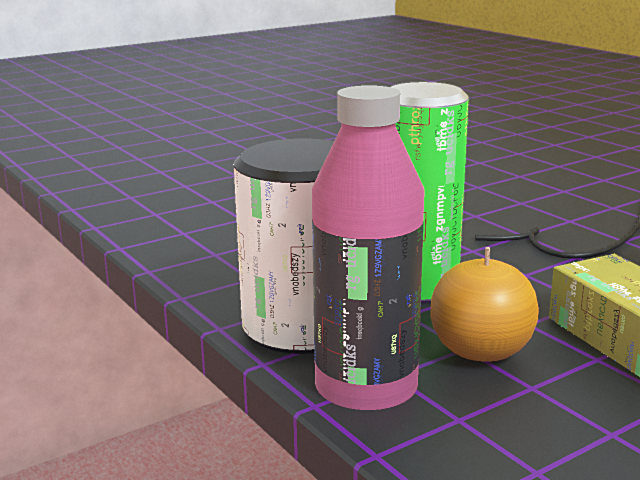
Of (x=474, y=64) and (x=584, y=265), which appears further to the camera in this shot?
(x=474, y=64)

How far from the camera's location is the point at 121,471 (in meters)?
1.64

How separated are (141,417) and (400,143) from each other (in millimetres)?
1451

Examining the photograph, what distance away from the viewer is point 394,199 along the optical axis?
0.41 metres

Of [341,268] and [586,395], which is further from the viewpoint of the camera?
[586,395]

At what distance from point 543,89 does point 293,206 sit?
2.493ft

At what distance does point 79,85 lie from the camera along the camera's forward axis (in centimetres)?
120.2

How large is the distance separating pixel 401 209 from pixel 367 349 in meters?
0.07

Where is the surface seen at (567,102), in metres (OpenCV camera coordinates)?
(0.303, -0.168, 1.073)

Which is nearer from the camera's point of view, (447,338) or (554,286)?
(447,338)

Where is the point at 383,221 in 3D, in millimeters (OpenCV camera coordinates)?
(30, -9, 414)

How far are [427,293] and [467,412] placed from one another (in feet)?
0.40

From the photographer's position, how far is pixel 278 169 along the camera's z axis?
1.542ft

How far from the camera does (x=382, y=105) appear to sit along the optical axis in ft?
1.33

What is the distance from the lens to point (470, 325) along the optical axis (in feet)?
1.54

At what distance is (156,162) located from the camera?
86.2cm

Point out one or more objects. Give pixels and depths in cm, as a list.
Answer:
- bottle (367, 257): 42.0 cm

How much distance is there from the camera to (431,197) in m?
0.54
